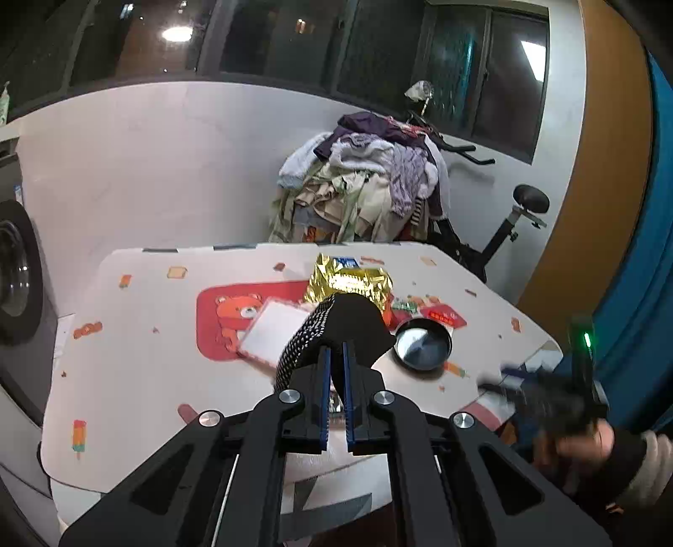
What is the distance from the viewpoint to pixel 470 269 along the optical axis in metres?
1.252

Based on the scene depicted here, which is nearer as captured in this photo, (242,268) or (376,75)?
(242,268)

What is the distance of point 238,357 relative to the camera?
0.326 meters

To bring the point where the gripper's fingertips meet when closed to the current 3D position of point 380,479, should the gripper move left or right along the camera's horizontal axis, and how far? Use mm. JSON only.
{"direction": "right", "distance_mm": 50}

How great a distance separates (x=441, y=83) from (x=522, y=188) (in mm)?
1222

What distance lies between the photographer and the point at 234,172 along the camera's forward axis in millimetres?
1053

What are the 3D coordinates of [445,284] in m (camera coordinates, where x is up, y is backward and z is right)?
(-0.012, -0.621, 0.283)

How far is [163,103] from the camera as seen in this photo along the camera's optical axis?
0.674m

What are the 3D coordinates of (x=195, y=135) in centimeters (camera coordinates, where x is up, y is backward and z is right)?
(60.4, -84.7, -58.1)

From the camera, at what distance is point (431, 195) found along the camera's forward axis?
3.407ft

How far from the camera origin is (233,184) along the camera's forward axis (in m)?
1.082

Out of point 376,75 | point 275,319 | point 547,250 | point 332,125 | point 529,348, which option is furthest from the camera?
point 376,75

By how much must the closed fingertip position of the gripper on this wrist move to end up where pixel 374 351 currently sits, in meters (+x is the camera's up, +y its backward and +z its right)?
(-0.007, -0.015, 0.024)

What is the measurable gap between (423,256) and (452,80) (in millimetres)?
1736

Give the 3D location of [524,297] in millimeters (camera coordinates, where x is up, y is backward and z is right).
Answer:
(-68, -801, 727)

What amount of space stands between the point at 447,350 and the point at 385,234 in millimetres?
675

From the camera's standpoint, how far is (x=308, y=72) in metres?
1.129

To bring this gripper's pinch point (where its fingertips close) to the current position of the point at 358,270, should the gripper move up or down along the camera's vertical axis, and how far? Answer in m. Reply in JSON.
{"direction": "up", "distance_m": 0.050}

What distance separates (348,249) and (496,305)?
42.5 centimetres

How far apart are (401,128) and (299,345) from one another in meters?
1.178

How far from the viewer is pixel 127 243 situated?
0.866 metres

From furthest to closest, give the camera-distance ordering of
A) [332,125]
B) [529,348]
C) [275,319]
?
1. [332,125]
2. [529,348]
3. [275,319]

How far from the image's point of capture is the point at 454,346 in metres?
0.424

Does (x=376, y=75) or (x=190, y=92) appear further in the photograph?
(x=376, y=75)

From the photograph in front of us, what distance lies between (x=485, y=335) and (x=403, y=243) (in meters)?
0.422

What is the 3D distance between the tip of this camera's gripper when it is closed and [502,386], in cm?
21.0

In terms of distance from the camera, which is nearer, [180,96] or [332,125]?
[180,96]
